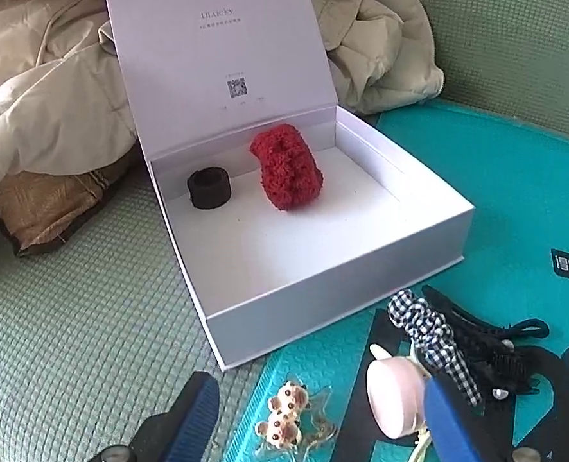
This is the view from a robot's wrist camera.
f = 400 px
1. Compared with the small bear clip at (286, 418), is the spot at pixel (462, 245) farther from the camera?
yes
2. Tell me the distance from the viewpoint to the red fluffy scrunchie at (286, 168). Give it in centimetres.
35.5 cm
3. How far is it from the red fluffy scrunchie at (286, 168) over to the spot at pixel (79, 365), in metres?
0.249 m
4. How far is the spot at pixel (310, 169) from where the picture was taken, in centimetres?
36.4 cm
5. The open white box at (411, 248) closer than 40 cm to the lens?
yes
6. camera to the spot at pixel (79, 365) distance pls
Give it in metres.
0.283 m
